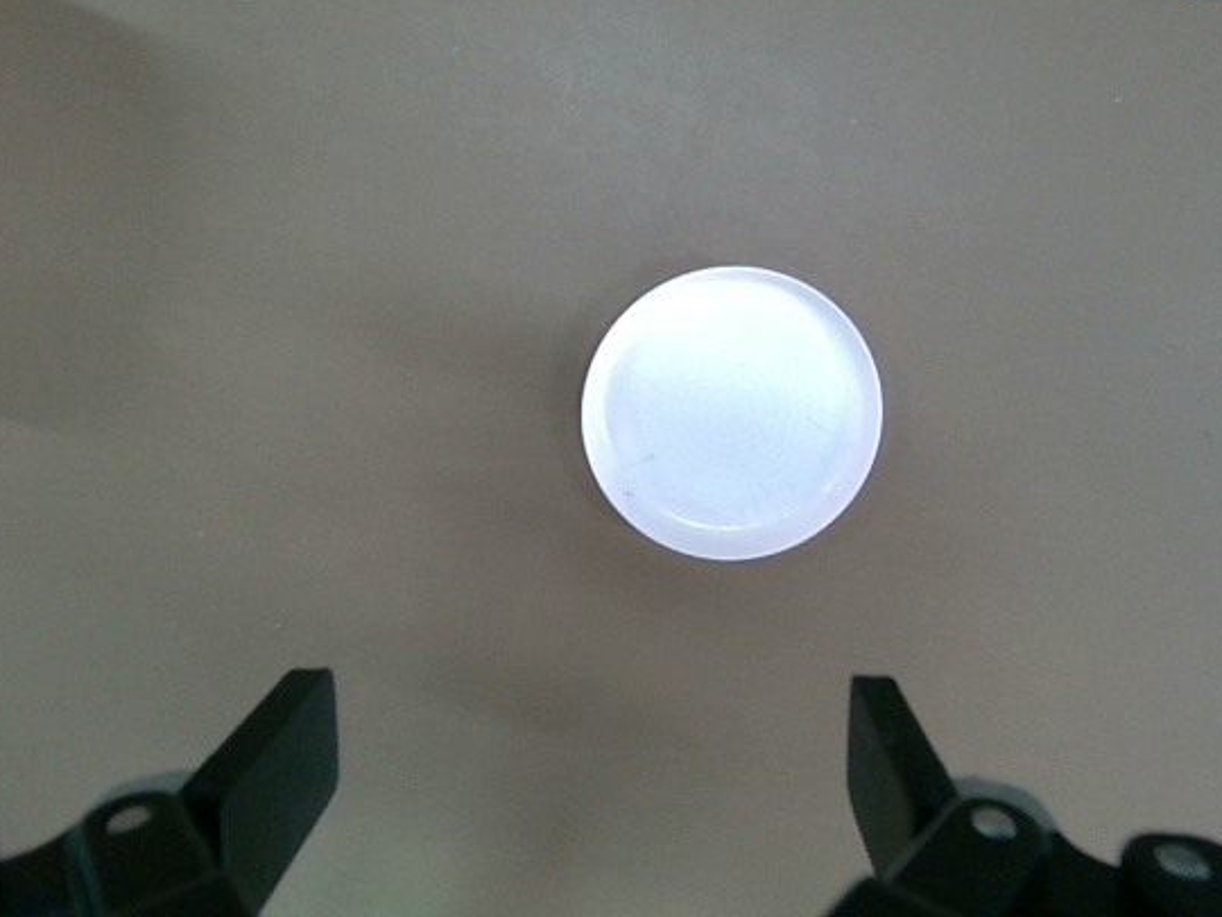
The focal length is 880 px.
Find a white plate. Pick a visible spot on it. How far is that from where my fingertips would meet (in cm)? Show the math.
Where the fingertips would meet: at (601, 696), depth ≈ 16.4 cm
White plate: at (732, 390), depth ≈ 55.3 cm
Forward = object depth − fingertip depth = 55.3 − 16.4 = 38.9 cm
Right of the fingertips ≈ 5.6 cm
Down from the fingertips ≈ -5.1 cm
Distance = √(forward² + right² + down²) = √(38.9² + 5.6² + (-5.1)²) = 39.6 cm
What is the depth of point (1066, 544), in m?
0.58
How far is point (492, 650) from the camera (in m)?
0.59
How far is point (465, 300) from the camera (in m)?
0.55
